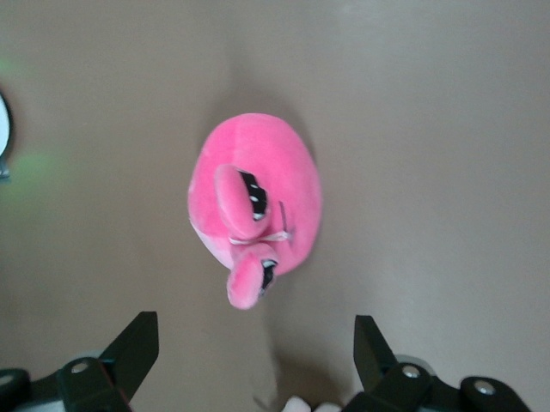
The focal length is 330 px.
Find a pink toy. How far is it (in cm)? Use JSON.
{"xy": [254, 201], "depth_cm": 26.1}
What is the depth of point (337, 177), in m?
0.403
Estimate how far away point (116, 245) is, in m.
0.507
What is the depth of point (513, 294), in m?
0.388
